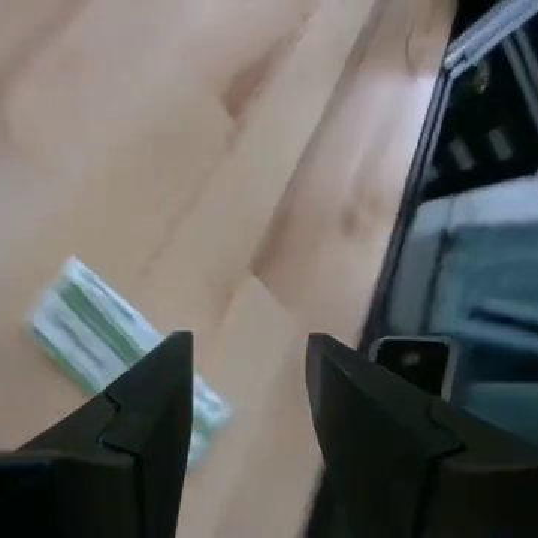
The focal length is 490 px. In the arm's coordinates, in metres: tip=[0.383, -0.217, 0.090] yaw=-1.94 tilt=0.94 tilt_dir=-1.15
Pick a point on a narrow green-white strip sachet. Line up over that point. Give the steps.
Narrow green-white strip sachet: pixel (93, 331)
Where the gripper would land: (72, 371)
Gap right in the image ≈ 0.007 m
Gap up in the image ≈ 0.015 m
Image right, in the arm's axes = (cos(yaw), sin(yaw)) = (cos(-1.94), sin(-1.94)) = (-0.361, -0.933)
Image up, in the arm's axes = (-sin(yaw), cos(yaw)) = (0.933, -0.361)
Move = gap right × image right + gap up × image up = 0.007 × (-0.361, -0.933) + 0.015 × (0.933, -0.361) = (0.011, -0.012) m
New position = tip + move = (0.383, -0.217) + (0.011, -0.012) = (0.394, -0.229) m
Length of the move = √(0.011² + (-0.012)²) = 0.016 m
Already lined up (within 0.02 m)? 0.016 < 0.02, so yes
